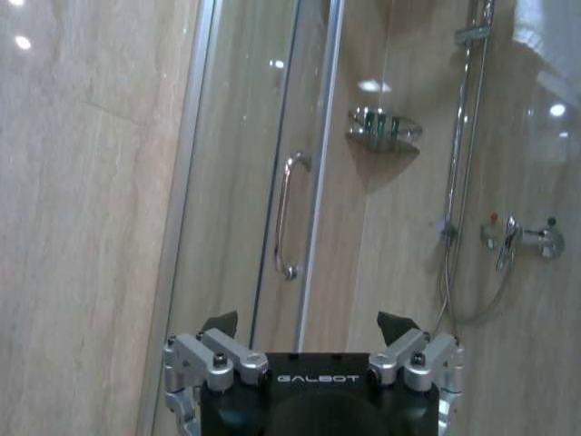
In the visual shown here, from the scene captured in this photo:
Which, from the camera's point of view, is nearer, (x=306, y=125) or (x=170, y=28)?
(x=306, y=125)

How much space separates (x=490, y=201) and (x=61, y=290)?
1.252m

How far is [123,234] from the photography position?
735mm

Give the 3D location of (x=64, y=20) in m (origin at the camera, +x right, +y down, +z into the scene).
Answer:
(-0.488, -0.319, 0.628)

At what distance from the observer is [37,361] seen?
647 millimetres

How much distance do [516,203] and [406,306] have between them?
1.530 ft

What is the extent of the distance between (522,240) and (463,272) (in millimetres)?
210

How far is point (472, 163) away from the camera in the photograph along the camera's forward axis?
1.058m

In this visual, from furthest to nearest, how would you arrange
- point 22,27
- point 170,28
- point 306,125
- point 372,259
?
1. point 372,259
2. point 170,28
3. point 22,27
4. point 306,125

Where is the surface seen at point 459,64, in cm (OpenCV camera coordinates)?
(63.7, -44.9, 113.1)

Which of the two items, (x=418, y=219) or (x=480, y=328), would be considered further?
(x=418, y=219)

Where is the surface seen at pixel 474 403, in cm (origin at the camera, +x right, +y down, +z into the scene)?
(59.9, 45.4, 97.6)

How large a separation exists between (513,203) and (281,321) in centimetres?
88.1

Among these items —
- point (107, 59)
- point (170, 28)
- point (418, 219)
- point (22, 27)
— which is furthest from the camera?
point (418, 219)

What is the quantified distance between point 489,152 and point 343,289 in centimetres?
69.3

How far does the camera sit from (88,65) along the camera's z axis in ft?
2.164

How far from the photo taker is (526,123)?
954 mm

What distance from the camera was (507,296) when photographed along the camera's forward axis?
3.070 feet

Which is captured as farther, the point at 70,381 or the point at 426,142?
the point at 426,142

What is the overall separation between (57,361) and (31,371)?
4.4 centimetres

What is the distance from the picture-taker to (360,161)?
1.340 meters

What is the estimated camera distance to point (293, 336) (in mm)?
477

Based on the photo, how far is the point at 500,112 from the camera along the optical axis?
3.317ft
